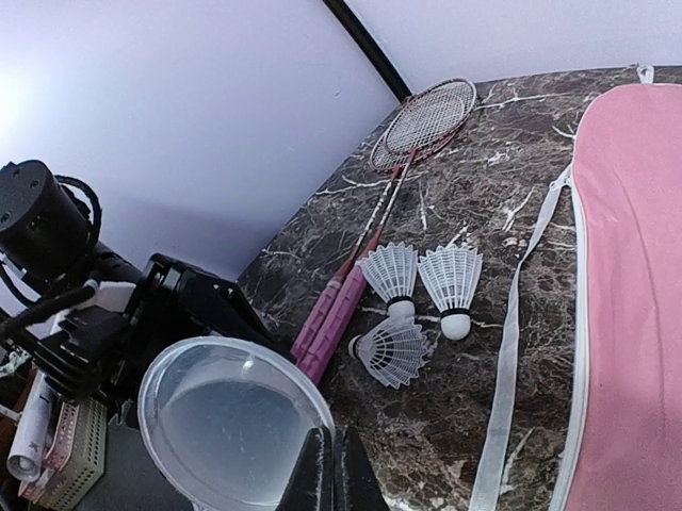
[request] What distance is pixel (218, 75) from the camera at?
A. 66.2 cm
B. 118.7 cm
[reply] A.
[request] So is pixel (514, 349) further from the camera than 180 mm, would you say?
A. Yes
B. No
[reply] A.
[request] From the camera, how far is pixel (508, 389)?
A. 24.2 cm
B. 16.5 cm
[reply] A.
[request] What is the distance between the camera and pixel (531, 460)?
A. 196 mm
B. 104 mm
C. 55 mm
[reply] A.
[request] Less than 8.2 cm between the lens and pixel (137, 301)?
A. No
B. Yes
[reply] A.
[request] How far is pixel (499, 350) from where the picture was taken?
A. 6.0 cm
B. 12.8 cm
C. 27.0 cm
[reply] C.
